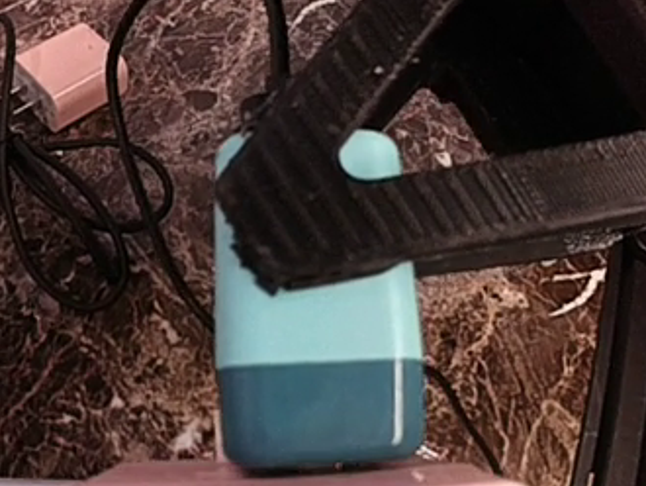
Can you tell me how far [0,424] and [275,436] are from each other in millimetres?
195

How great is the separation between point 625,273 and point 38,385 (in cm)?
31.5

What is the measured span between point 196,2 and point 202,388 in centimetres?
23.5

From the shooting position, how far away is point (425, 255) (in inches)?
3.25

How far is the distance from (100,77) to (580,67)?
0.791 ft

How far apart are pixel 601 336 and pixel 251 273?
0.30 meters

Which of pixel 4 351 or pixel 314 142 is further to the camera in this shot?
pixel 4 351

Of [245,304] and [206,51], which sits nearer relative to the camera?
[245,304]

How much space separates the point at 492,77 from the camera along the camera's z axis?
5.30 inches

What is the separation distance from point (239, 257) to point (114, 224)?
0.19 m

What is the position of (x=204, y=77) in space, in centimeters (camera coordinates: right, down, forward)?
(-6.2, -8.9, 34.8)

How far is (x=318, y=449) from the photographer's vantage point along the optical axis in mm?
78

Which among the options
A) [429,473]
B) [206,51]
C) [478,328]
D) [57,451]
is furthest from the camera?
[206,51]

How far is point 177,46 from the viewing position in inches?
13.99

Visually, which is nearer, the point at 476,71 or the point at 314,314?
the point at 314,314

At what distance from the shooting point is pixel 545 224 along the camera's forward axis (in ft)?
0.26

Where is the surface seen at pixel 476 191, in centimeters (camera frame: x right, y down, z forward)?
(1.9, -0.6, 8.1)

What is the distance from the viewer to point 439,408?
0.29 metres

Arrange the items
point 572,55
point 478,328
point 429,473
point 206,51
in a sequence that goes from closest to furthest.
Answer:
point 429,473
point 572,55
point 478,328
point 206,51

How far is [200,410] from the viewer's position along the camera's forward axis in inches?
10.05

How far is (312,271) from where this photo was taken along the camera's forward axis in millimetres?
80

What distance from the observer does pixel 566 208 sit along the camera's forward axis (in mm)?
79

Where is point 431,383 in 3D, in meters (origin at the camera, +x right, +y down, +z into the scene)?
(0.049, 0.062, 0.292)
